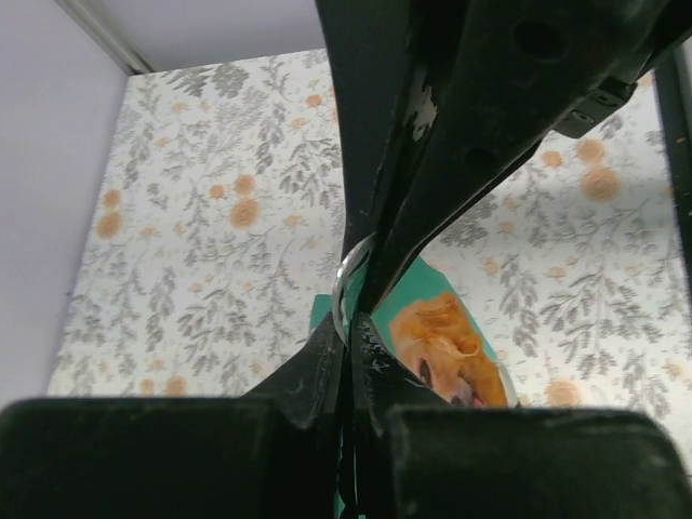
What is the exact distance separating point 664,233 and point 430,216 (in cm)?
44.4

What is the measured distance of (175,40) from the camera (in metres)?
0.69

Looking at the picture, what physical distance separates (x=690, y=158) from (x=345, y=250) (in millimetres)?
502

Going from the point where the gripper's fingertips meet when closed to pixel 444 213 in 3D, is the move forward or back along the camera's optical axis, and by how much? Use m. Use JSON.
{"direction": "back", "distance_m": 0.042}

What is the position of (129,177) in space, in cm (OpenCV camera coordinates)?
(-30.3, -11.4, 65.4)

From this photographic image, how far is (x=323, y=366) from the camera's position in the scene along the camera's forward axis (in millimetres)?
97

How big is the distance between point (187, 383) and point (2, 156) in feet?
1.10

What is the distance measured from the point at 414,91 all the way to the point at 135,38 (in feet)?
2.43

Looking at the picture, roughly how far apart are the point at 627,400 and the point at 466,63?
17.21 inches

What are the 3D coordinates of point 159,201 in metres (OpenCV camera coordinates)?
(-0.249, -0.077, 0.624)

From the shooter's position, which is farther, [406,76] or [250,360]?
[250,360]

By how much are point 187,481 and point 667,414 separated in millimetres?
481

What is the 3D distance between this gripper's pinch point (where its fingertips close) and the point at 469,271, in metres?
0.36

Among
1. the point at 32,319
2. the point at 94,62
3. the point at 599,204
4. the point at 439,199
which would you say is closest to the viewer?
the point at 439,199

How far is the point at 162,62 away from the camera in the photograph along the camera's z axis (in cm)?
72.8

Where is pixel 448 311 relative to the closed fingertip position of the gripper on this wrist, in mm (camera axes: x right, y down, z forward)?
(47, 4, 66)

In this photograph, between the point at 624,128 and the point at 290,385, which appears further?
the point at 624,128

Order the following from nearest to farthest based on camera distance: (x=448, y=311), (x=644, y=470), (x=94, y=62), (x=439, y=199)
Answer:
(x=644, y=470) < (x=439, y=199) < (x=448, y=311) < (x=94, y=62)

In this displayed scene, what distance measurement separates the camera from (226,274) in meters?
0.56

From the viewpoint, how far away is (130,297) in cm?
58.5

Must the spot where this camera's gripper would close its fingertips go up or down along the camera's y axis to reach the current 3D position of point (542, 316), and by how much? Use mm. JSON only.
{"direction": "down", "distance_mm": 35}

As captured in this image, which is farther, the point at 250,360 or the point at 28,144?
the point at 28,144

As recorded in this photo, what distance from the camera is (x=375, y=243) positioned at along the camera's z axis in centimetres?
12.7

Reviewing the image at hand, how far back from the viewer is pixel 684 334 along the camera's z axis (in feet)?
1.35

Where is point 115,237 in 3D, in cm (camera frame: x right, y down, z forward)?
(-30.9, -3.0, 62.5)

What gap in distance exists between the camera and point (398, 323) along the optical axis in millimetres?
193

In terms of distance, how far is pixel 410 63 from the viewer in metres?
0.08
